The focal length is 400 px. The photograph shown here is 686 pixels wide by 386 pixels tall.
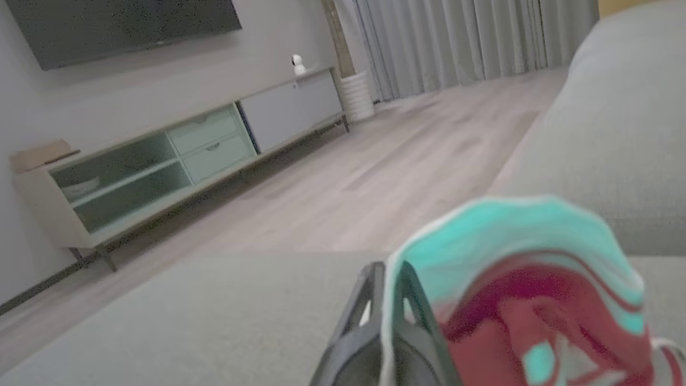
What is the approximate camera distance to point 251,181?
2603 millimetres

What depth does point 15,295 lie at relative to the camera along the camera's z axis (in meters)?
1.762

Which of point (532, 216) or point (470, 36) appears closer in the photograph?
point (532, 216)

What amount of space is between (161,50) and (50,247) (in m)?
1.182

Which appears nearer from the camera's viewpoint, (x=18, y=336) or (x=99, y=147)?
(x=18, y=336)

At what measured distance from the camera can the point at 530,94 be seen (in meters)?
2.482

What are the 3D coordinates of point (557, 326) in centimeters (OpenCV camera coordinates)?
(6.5, 4.0, 11.2)

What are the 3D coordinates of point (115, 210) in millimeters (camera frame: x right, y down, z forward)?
(-1063, 87, 1988)

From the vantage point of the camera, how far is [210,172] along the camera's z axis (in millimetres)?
2209

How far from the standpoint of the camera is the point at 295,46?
10.578 ft

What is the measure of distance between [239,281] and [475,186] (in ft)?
3.769

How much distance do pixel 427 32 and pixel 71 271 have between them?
3.116 metres

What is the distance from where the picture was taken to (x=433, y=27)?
3.539 m

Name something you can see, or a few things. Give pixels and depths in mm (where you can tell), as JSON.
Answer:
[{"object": "white hem", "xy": [390, 372]}, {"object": "TV console", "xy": [171, 162], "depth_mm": 2064}, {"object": "garment", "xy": [562, 380]}]

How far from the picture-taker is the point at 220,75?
267.8 cm

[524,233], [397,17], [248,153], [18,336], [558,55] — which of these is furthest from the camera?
[397,17]

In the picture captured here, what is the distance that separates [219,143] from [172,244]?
0.620 metres

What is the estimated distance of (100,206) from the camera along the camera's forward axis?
6.376 ft
